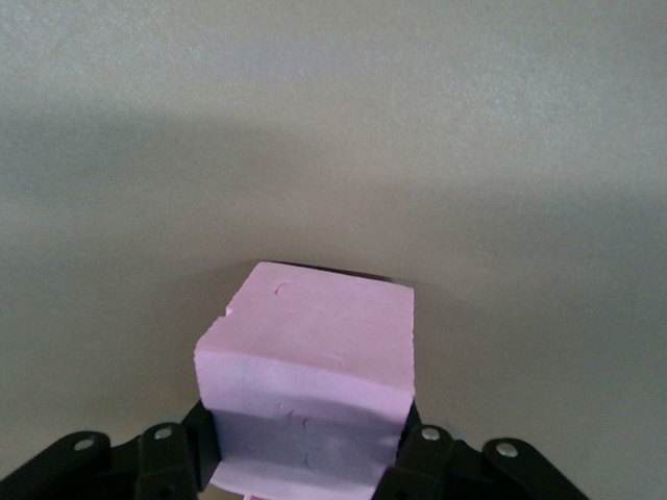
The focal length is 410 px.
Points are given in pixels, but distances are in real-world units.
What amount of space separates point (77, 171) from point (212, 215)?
0.055 metres

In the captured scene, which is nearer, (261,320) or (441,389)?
(261,320)

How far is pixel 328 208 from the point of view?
0.163 meters

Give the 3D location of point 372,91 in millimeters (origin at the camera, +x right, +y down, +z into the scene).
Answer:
(13, -61, 150)

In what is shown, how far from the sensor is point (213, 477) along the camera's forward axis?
134 millimetres

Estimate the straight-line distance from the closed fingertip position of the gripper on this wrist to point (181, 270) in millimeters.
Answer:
79

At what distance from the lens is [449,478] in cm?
10.2

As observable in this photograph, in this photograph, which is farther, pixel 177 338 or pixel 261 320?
pixel 177 338

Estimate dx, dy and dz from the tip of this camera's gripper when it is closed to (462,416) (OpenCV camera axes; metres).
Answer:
(0.071, 0.017, 0.032)

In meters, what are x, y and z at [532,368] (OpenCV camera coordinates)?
(0.091, 0.053, 0.187)

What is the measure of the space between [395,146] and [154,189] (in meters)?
0.097

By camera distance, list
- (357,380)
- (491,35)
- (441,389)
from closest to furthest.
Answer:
1. (357,380)
2. (491,35)
3. (441,389)

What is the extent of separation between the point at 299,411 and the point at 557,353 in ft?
0.434

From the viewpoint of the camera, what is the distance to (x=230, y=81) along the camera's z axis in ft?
0.487

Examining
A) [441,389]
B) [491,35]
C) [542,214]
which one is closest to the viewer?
[491,35]

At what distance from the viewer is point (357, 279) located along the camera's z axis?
15.6 cm

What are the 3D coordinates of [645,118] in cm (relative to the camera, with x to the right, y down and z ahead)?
(11.8, -5.2, 15.3)

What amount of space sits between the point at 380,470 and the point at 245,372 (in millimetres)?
50

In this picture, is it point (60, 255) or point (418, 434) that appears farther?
point (60, 255)

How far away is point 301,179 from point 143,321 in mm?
95

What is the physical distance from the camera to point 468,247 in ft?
0.554

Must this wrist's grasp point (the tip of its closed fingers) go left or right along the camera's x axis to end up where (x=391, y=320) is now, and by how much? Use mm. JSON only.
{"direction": "right", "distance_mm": 28}

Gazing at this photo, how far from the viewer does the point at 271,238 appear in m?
0.167

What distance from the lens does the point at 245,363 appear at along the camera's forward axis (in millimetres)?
111

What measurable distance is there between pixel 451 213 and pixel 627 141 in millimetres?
72

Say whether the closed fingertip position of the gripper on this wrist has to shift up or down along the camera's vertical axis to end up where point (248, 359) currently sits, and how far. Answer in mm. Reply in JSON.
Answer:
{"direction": "up", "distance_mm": 33}

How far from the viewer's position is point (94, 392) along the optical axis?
0.190 metres
